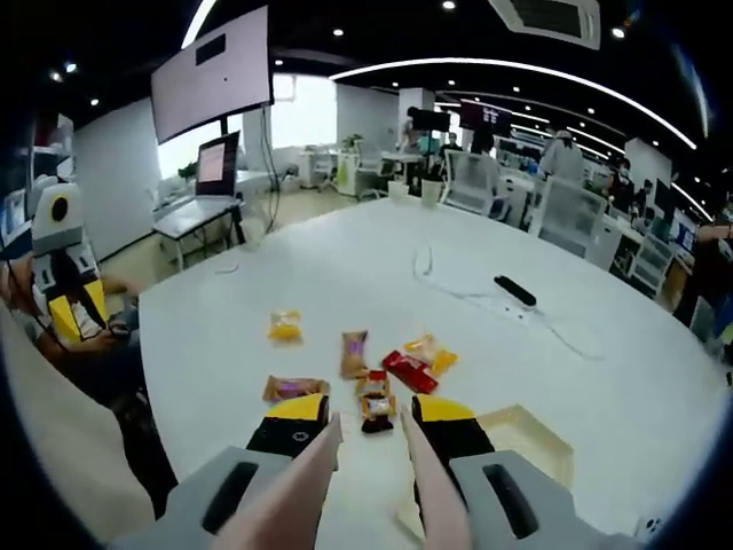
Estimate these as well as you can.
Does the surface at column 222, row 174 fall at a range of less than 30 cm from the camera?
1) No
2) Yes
1) No
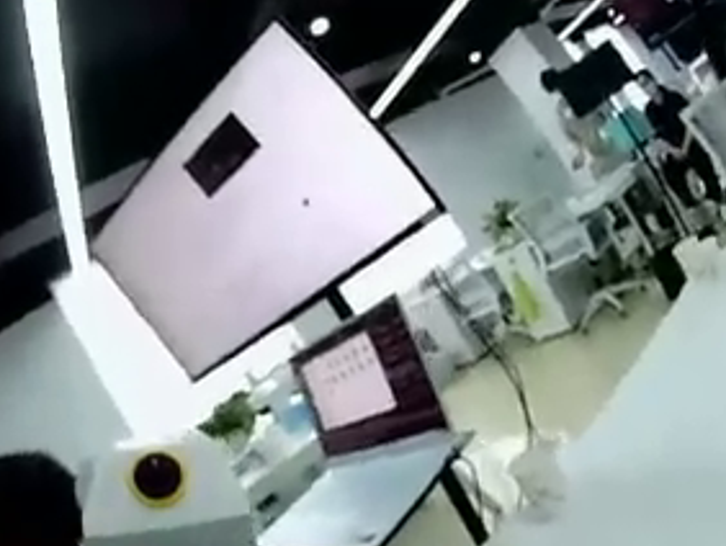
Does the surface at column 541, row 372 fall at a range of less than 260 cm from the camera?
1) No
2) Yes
1) No
